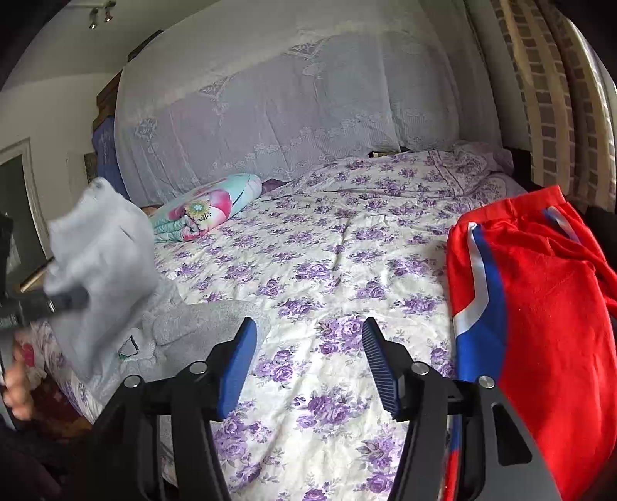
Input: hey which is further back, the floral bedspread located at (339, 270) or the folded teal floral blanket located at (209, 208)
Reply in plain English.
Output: The folded teal floral blanket is further away.
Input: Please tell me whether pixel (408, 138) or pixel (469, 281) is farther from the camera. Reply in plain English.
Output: Probably pixel (408, 138).
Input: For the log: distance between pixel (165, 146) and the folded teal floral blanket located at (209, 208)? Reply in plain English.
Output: Looks like 63.9 cm.
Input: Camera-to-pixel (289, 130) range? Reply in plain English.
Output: I'd estimate 83.9 cm.
